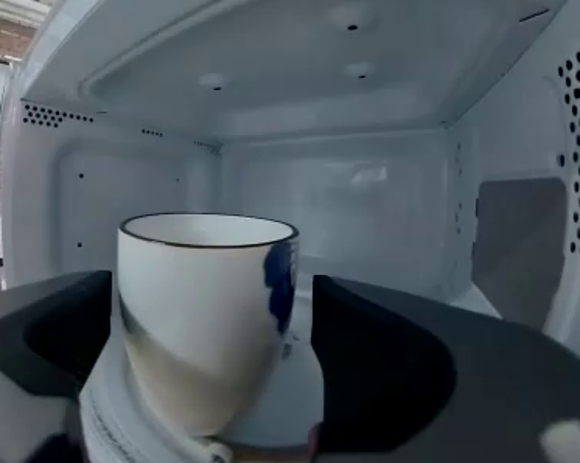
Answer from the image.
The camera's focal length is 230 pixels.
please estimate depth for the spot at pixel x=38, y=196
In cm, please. approx. 11.2cm
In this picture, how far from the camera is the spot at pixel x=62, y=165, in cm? approx. 12.8cm
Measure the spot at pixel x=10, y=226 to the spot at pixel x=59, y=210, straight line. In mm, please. approx. 43mm
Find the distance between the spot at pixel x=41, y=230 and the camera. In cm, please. approx. 12.0cm
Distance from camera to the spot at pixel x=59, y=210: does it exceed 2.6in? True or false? true
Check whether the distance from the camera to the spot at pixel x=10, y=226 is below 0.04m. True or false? false
